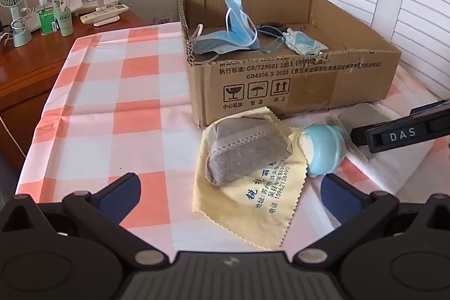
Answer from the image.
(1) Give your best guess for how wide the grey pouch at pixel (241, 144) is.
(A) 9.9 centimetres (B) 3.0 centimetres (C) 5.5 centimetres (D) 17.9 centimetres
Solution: C
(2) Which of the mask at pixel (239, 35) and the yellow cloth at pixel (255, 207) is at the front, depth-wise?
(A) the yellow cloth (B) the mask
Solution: A
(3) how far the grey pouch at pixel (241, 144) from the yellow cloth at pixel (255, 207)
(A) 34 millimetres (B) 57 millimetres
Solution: B
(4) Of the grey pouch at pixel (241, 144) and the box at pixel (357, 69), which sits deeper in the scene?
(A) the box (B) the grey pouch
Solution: A
